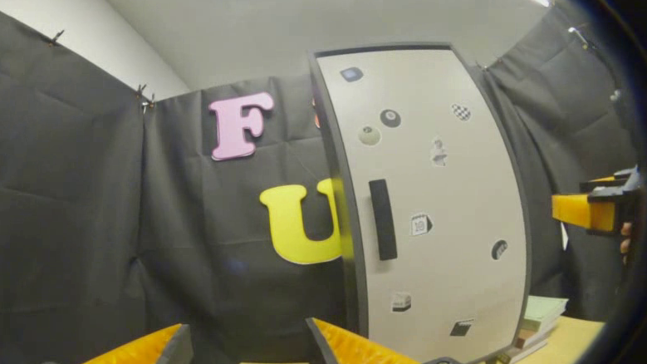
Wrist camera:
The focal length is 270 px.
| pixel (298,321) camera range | 802 millimeters |
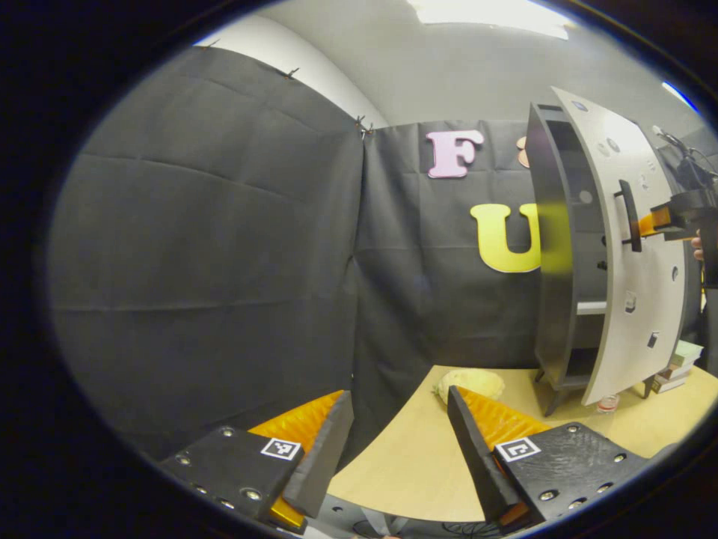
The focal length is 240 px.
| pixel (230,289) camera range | 625 millimeters |
